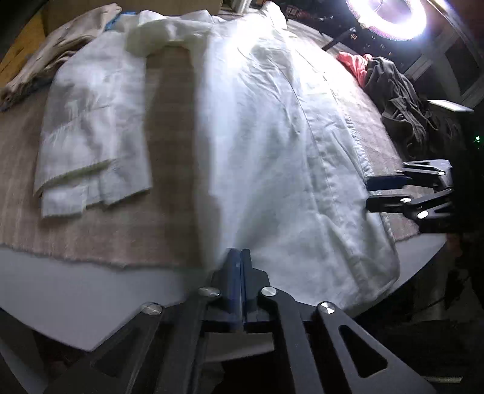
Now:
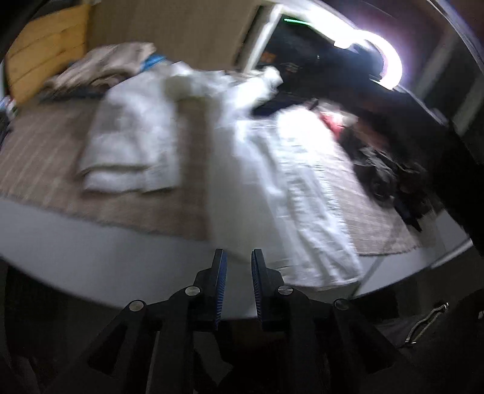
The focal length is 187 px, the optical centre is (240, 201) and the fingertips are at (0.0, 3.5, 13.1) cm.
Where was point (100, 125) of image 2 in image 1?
[50, 119]
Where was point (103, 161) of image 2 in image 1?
[54, 172]
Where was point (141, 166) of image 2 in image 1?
[98, 166]
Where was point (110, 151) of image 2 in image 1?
[61, 153]
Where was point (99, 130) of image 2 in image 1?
[49, 126]
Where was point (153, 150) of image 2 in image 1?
[111, 136]
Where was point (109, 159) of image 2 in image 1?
[60, 166]
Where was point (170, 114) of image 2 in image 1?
[136, 76]
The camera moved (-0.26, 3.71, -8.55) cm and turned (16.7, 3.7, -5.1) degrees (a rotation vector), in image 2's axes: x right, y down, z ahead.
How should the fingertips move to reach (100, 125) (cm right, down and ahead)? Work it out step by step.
Match in image 1: (50, 119)
Lens distortion: too large to triangulate
Depth by eye ≈ 19.9 cm
Right of the camera ≈ -20.4 cm
Down from the camera ≈ -11.1 cm
Offset = (right, down, depth) - fingertips = (-20.4, -11.1, 19.9) - (0.0, 3.5, 13.1) = (-20.4, -14.6, 6.8) cm
Between the fingers? no
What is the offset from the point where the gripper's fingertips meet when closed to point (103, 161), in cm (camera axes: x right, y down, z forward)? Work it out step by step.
Match in image 1: (54, 172)
Lens distortion: too large to triangulate
Depth by eye ≈ 18.2 cm
Right of the camera ≈ -17.0 cm
Down from the camera ≈ -4.9 cm
Offset = (right, down, depth) - fingertips = (-17.0, -4.9, 18.2) - (0.0, 3.5, 13.1) = (-17.0, -8.4, 5.1) cm
Between the fingers? no
